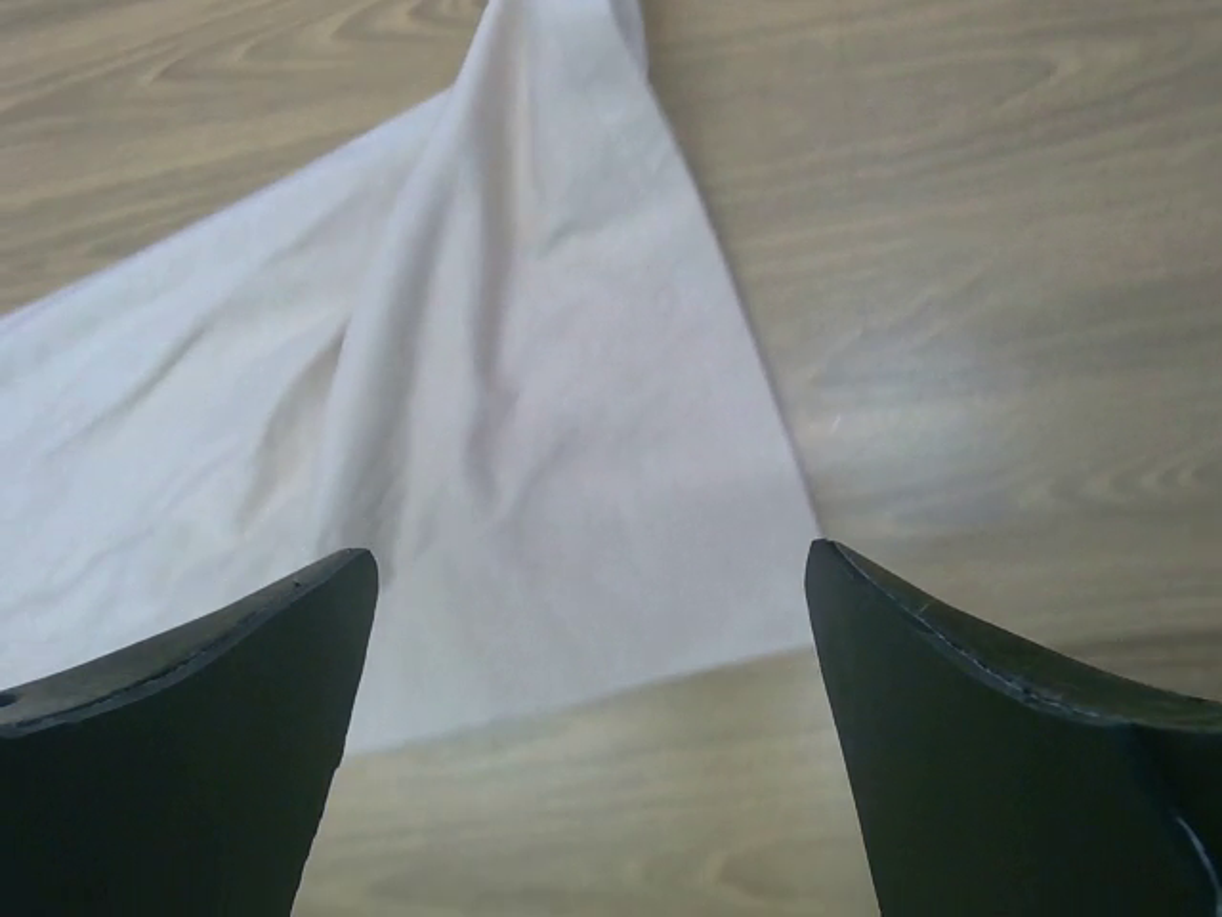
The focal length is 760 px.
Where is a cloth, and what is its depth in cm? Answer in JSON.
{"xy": [461, 352], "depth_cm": 32.3}
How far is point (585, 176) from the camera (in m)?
0.312
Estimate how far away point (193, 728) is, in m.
0.085
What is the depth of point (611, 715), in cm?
31.7
